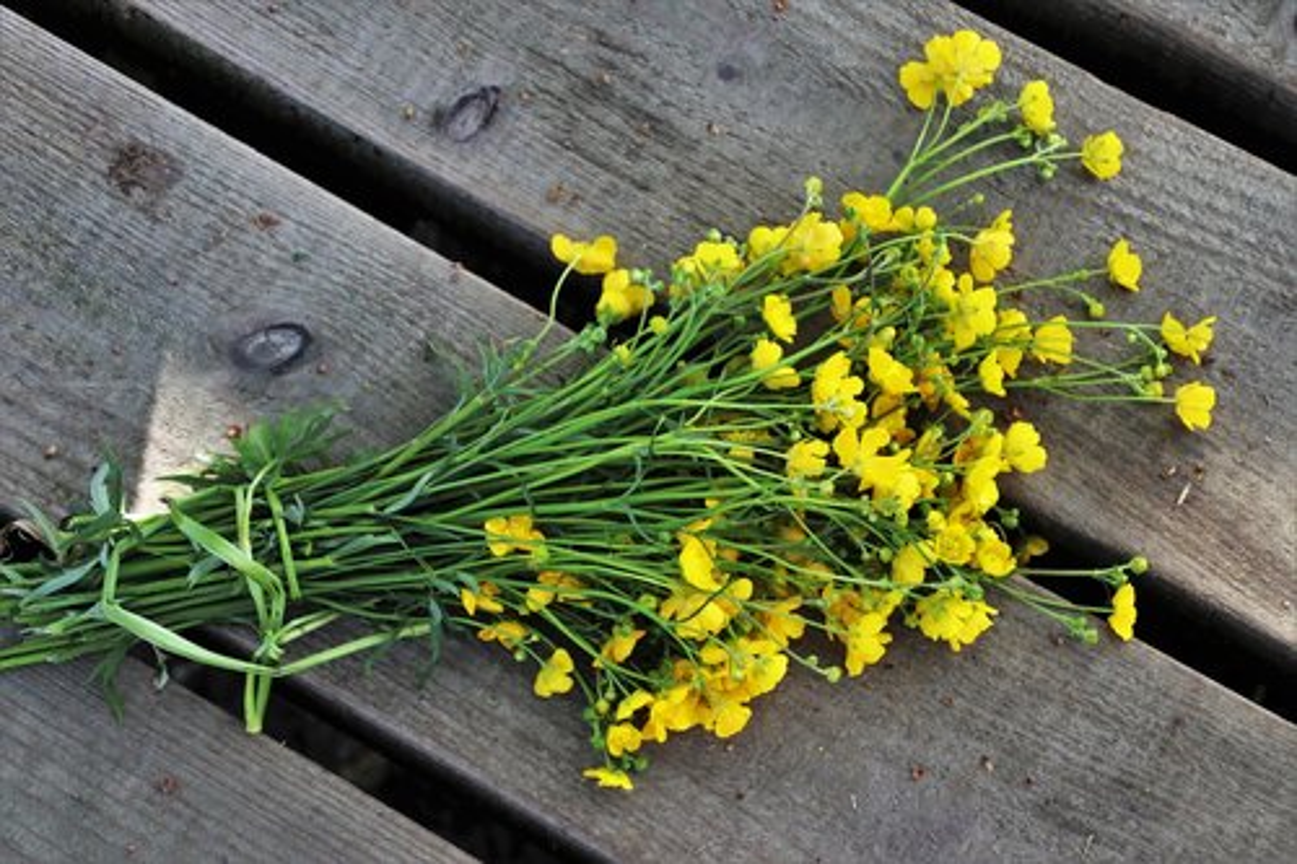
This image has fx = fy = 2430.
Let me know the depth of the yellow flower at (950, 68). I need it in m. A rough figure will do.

0.63 metres

